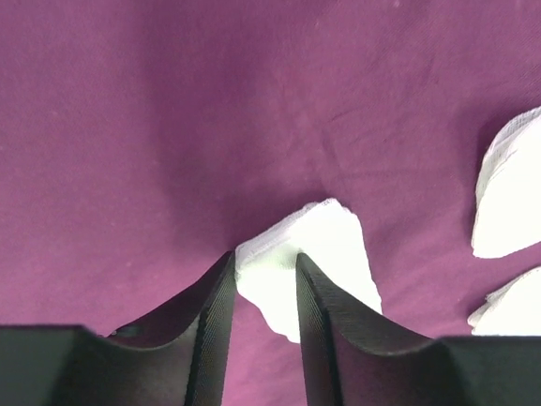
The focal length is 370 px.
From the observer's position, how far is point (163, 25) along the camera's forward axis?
10.0 centimetres

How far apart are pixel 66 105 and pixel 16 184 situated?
0.119 feet

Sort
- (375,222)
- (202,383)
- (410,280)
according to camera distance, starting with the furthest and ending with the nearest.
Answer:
1. (410,280)
2. (375,222)
3. (202,383)

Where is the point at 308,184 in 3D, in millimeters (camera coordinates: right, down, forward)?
(14, -7, 136)

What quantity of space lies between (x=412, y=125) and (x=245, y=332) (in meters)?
0.12

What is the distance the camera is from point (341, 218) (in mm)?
140

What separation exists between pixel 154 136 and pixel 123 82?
0.061 ft

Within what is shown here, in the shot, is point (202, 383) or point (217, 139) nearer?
point (202, 383)

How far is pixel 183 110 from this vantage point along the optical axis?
114 mm

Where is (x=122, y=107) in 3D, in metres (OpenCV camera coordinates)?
(-0.045, -0.029, 0.112)

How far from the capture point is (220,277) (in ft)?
0.38

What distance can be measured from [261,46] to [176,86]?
0.03 meters

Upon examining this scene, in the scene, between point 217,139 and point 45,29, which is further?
point 217,139

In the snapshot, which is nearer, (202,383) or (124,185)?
(202,383)

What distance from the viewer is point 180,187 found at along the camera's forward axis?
0.13 meters

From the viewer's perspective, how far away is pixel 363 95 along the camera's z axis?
4.63 inches

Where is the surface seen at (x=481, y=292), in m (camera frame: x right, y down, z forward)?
(0.108, 0.045, 0.185)

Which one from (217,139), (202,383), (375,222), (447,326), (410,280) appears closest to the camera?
(202,383)

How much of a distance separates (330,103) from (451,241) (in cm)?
8.9

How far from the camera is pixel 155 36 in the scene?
0.332 ft

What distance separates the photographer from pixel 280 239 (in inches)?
5.48

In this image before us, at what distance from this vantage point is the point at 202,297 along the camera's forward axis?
0.319ft

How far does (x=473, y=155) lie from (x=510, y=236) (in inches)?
1.78
